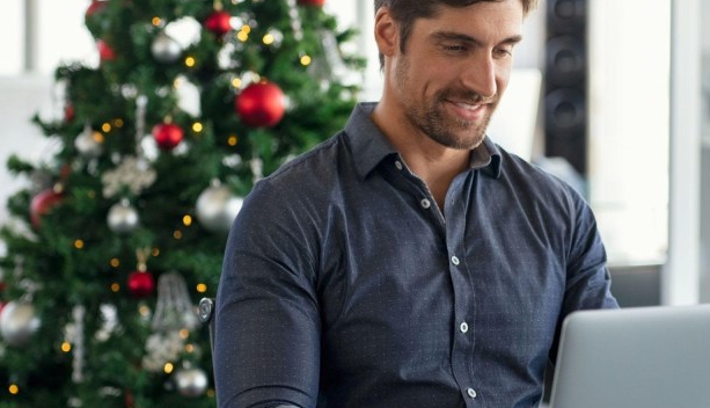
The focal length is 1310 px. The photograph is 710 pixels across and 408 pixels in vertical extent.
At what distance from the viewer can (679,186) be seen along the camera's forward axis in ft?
11.6

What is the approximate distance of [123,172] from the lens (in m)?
2.80

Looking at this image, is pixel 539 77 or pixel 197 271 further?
pixel 539 77

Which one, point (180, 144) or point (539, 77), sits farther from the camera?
point (539, 77)

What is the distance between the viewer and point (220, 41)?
112 inches

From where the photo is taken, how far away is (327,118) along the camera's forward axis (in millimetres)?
2839

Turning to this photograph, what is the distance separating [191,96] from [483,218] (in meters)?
5.40

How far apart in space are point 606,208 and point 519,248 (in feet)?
17.9

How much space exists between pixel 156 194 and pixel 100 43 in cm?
36

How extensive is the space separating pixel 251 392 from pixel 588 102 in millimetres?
6075

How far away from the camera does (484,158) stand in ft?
6.11

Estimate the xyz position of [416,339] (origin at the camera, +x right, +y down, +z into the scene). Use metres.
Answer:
(0.08, 0.17, 1.70)

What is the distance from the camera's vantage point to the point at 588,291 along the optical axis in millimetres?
1853

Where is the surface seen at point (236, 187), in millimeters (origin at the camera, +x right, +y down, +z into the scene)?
(-244, -35, 2720)

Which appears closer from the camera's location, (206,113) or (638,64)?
(206,113)

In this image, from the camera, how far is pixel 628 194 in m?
7.64

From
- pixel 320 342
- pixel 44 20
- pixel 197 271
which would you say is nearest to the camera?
pixel 320 342

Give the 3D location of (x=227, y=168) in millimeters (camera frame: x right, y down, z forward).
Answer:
(-274, -77, 2834)

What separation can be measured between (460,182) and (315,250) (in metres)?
0.25

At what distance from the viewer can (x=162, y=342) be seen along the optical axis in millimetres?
2753

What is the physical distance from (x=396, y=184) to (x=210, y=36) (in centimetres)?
114

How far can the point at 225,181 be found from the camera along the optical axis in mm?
2792

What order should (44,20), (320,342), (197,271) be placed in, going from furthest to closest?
(44,20)
(197,271)
(320,342)
